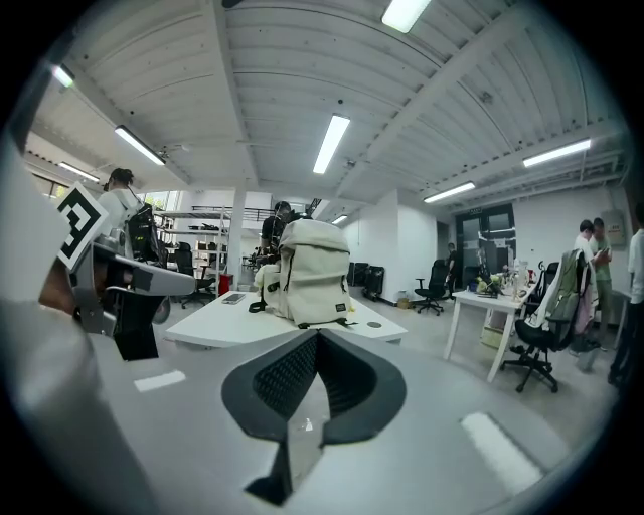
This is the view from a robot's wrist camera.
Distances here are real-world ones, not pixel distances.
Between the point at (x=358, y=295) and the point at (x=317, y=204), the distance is 3.07 meters.
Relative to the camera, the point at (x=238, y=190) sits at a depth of 3.13 meters.
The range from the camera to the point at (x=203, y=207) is 3.62 meters.
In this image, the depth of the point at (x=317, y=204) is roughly 4.75 meters.
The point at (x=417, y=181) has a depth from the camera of 2.90 meters.
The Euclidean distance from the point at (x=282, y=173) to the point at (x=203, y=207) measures 2.65 meters.
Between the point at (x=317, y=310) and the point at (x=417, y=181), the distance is 3.75 meters.
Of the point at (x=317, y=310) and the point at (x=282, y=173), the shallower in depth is the point at (x=317, y=310).
